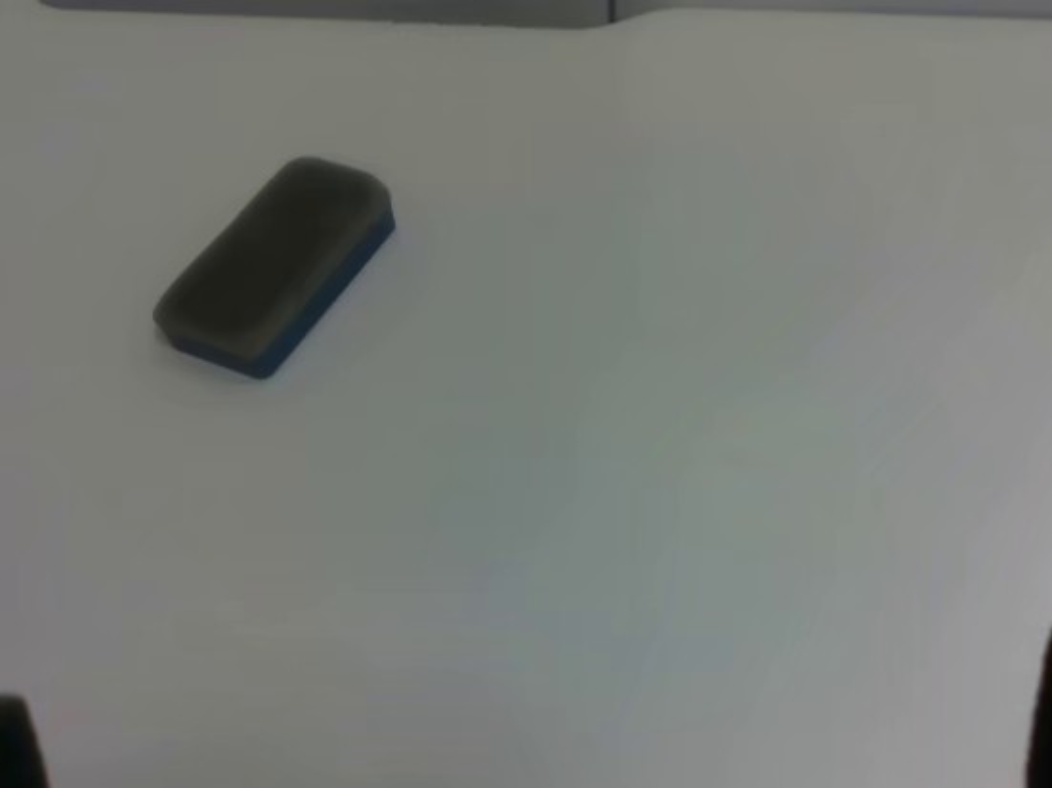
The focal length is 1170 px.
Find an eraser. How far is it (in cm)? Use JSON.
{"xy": [239, 310], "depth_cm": 48.3}
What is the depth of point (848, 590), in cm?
41.4
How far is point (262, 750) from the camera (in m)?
0.39
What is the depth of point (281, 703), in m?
0.40
